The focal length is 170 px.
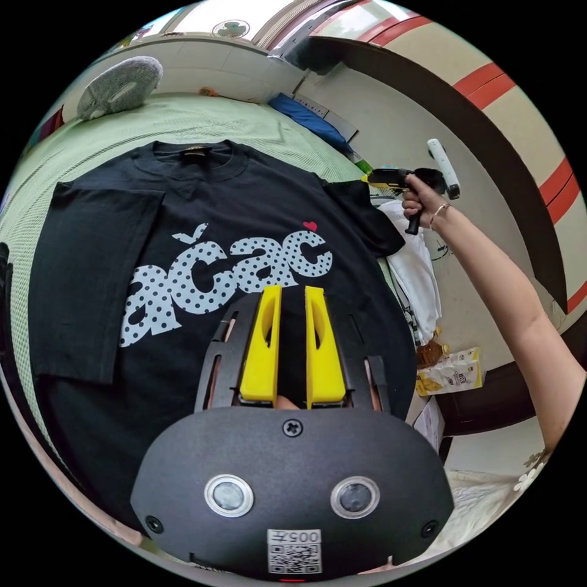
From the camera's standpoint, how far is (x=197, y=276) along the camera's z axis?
0.166 meters

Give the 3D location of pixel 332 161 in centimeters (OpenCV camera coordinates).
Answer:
(15.8, -59.2, 59.6)

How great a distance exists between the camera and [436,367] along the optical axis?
1.055 m

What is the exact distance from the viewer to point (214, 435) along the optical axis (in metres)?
0.042

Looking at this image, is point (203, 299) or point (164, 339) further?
point (203, 299)

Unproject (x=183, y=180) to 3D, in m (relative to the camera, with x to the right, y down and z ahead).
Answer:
(-0.168, -0.175, 0.187)

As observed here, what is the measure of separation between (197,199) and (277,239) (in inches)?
5.21

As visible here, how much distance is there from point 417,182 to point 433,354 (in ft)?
4.618

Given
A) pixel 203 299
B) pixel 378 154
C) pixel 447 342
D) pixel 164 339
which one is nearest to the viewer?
pixel 164 339

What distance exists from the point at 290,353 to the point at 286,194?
27.0cm

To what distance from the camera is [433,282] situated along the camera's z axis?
43.7 centimetres

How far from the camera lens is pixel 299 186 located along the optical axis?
30.3cm

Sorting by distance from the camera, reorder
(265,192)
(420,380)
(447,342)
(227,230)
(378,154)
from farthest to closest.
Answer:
(420,380) > (447,342) > (378,154) > (265,192) > (227,230)

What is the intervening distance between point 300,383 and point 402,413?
0.234 metres

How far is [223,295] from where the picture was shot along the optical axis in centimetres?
17.0

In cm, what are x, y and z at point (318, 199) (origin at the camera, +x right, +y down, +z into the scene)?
(4.6, -19.6, 30.6)

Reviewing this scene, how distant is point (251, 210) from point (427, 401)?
210.9cm

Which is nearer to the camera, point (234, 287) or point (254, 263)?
point (234, 287)

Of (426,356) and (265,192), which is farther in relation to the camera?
(426,356)

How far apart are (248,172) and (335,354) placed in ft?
1.136

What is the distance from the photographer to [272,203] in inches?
10.16

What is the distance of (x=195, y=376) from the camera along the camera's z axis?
131 millimetres

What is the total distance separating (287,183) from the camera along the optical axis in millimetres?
297
